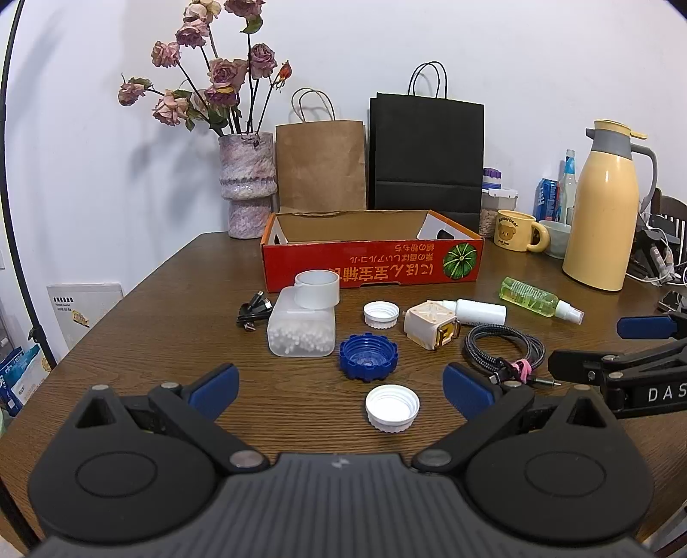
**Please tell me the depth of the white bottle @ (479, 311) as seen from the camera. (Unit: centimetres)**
34.5 cm, roughly.

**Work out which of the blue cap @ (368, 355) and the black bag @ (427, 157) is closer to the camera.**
The closer one is the blue cap.

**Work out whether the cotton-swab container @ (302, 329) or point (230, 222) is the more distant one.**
Farther: point (230, 222)

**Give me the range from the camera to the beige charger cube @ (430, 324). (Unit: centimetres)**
Estimated at 30.8 cm.

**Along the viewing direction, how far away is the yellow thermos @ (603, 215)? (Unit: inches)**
About 16.2 in.

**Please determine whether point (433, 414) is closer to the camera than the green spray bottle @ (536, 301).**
yep

